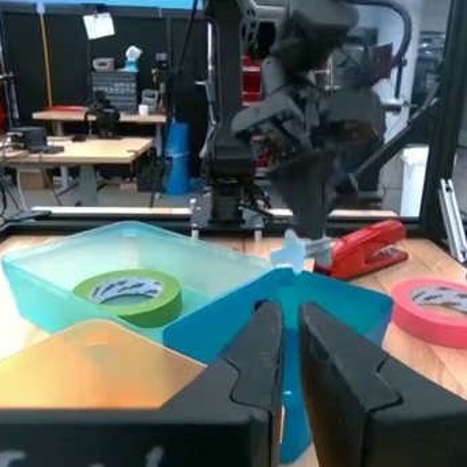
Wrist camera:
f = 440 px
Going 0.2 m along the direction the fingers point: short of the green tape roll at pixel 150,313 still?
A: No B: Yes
B: Yes
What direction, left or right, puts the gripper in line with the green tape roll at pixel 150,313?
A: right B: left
B: left
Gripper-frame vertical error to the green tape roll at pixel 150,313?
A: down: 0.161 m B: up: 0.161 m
A: down: 0.161 m
